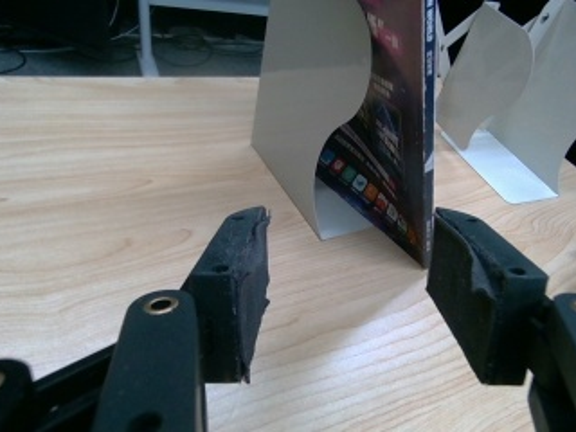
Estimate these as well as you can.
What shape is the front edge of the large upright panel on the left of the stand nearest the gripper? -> A wavy S-curve
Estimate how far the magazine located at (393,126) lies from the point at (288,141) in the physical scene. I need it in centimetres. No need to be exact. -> 10 cm.
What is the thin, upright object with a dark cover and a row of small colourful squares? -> A book or magazine
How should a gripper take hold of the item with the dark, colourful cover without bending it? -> Close the jaws gently on both flat faces near the spine and pull it straight out.
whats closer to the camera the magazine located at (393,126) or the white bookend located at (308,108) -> The magazine.
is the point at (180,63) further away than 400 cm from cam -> No.
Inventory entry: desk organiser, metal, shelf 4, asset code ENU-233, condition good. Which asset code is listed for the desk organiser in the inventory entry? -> The desk organiser's asset code is ENU-233.
